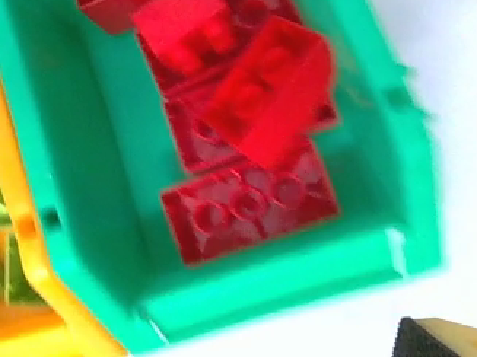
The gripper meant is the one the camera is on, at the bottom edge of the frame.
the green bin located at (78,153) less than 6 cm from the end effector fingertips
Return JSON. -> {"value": false}
